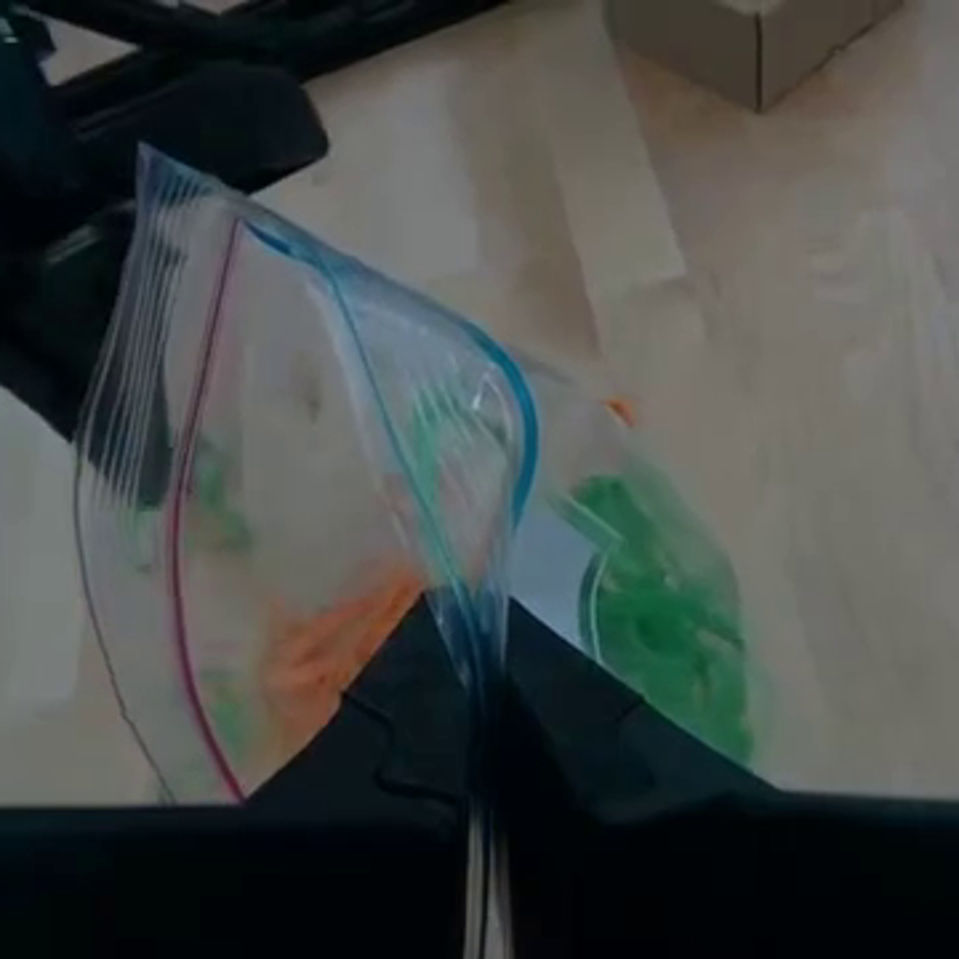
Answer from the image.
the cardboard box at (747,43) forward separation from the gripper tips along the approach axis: 31.8 centimeters
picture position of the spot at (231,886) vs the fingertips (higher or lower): lower
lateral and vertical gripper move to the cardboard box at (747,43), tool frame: right by 14.9 centimeters / up by 10.4 centimeters
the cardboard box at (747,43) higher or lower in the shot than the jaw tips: higher
